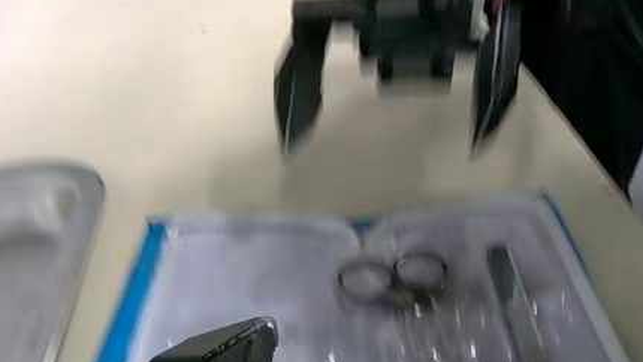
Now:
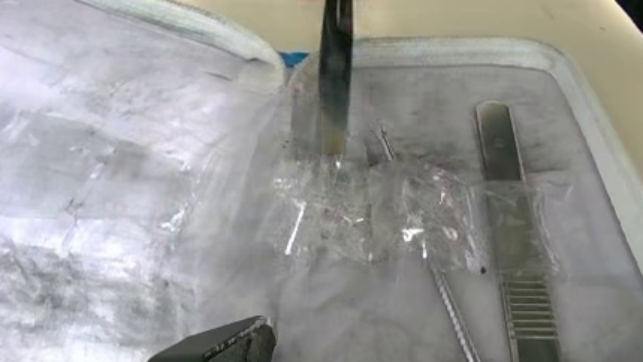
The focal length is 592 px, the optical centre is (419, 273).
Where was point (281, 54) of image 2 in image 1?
[350, 223]
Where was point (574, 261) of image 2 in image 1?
[565, 350]
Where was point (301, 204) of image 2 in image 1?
[397, 339]
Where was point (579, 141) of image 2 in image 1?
[558, 263]
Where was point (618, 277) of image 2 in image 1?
[592, 357]
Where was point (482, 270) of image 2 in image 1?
out of view
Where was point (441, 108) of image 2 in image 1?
[466, 253]
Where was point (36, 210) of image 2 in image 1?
out of view
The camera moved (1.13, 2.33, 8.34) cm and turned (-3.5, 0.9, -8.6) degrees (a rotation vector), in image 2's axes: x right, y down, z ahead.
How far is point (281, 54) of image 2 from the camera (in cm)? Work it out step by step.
In image 1: (350, 223)
Lens distortion: small
Without the rotation = (350, 223) rotated by (3.5, -0.9, 8.6) degrees = (351, 176)
Shift in y = 176 − 54 = 122 px
Pixels from centre = 176 − 273 = -97 px
Depth = (focal length × move down − pixels from centre × move ahead) / shift = (592 × 2.33 − (-97) × 8.34) / 122 = (1379.36 − (-808.98)) / 122 = 2188.34 / 122 = 17.9 cm
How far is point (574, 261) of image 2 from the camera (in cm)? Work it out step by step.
In image 1: (565, 350)
Lens distortion: small
Without the rotation = (565, 350) rotated by (3.5, -0.9, 8.6) degrees = (544, 333)
Shift in y = 333 − 261 = 72 px
Pixels from centre = 333 − 273 = 60 px
Depth = (focal length × move down − pixels from centre × move ahead) / shift = (592 × 2.33 − 60 × 8.34) / 72 = (1379.36 − 500.4) / 72 = 878.96 / 72 = 12.2 cm
